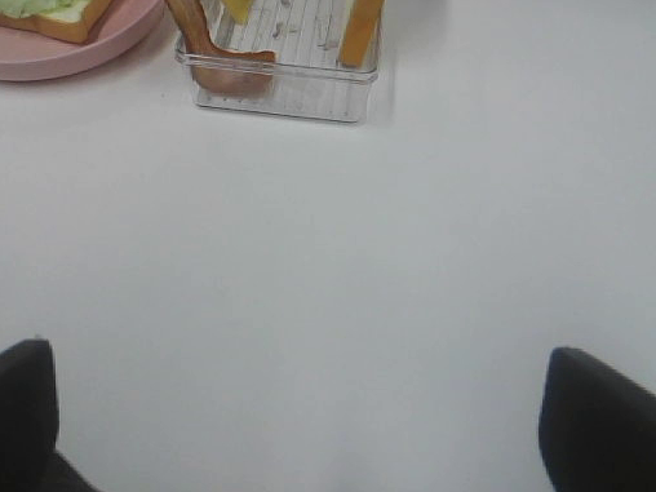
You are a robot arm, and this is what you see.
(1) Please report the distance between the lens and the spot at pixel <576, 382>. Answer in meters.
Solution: 0.11 m
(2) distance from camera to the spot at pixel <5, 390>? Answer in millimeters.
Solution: 98 mm
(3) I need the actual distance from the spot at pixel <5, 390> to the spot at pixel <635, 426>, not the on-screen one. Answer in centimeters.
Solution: 9 cm
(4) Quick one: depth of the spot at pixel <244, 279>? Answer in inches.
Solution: 15 in
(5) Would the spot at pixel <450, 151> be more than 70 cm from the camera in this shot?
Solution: no
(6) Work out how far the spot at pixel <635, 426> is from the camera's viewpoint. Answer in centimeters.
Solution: 10 cm
